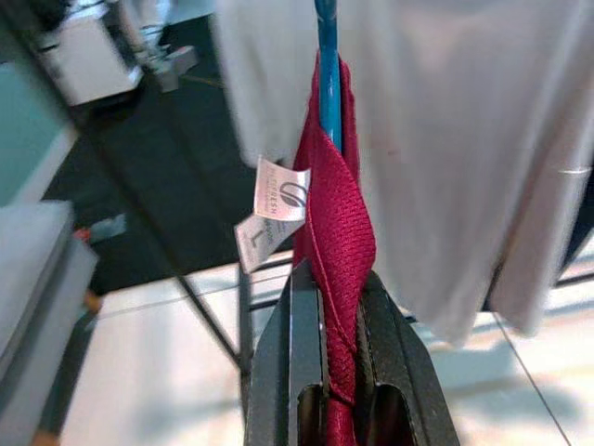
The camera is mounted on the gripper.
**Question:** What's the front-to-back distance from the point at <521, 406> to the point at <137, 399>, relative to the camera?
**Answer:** 13.2 cm

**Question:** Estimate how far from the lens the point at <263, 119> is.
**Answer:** 50.9 cm

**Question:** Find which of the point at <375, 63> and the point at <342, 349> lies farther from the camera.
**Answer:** the point at <375, 63>

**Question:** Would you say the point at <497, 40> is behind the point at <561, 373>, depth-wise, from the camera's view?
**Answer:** no

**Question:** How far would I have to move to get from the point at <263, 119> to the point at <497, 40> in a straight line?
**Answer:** 29.9 cm

